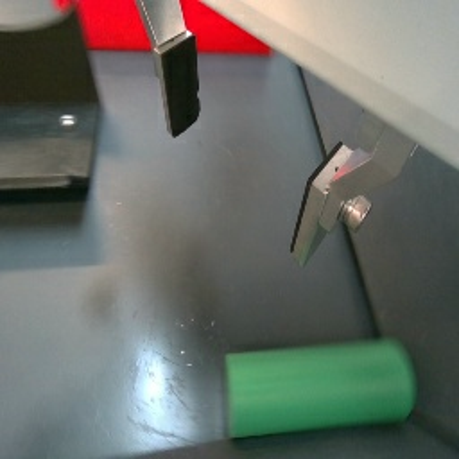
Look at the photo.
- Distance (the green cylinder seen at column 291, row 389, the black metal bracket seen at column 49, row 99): 27 centimeters
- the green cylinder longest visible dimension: 10 centimeters
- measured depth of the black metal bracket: 25 centimeters
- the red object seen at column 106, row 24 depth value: 29 centimeters
